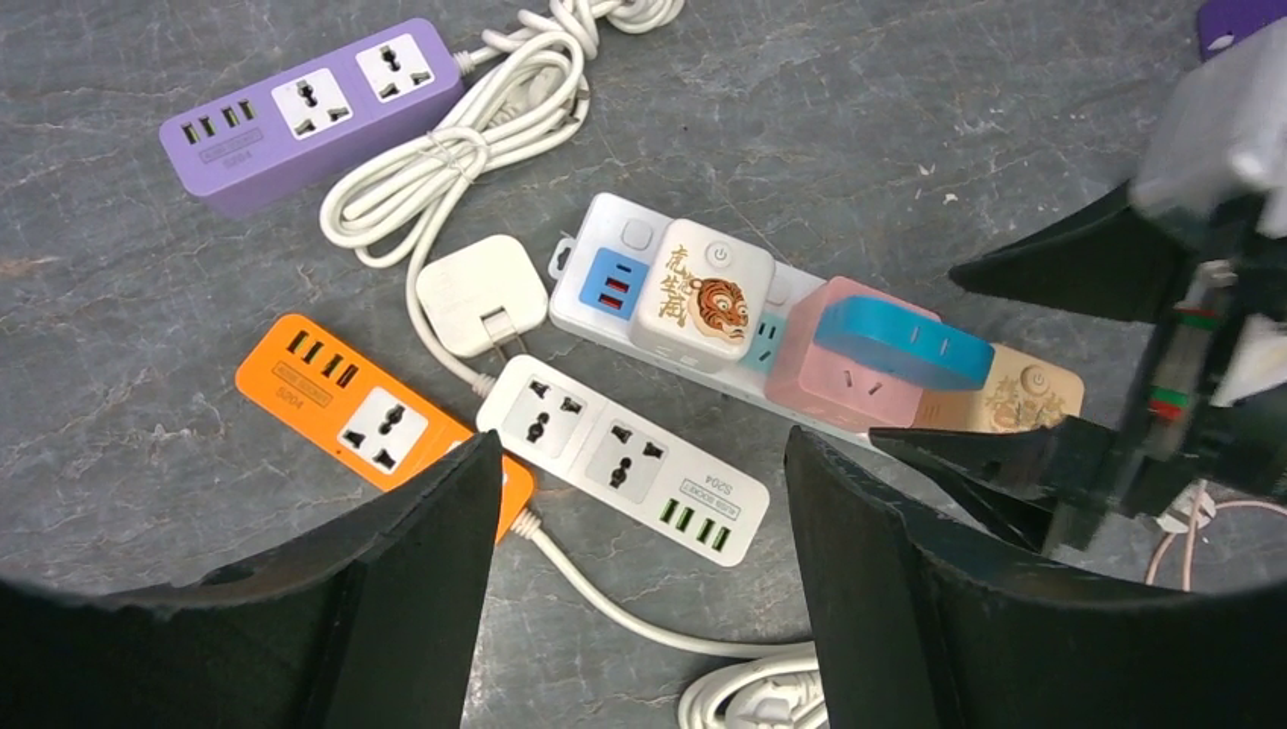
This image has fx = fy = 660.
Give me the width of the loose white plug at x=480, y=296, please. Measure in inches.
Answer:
2.5 inches.
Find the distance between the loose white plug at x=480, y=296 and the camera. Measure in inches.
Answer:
14.4 inches.
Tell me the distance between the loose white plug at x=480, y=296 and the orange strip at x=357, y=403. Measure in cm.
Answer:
8.5 centimetres.
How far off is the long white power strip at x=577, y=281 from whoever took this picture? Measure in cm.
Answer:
35.8 centimetres.
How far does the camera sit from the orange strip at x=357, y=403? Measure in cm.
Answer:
33.3 centimetres.
